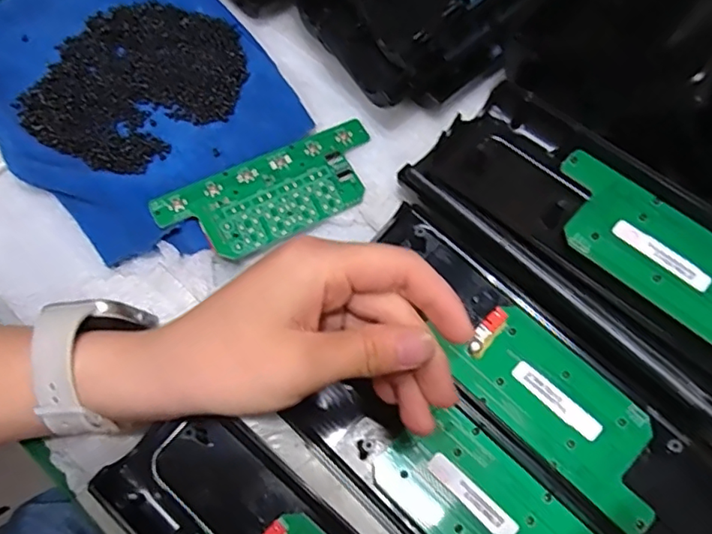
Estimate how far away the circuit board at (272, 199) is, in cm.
33.4
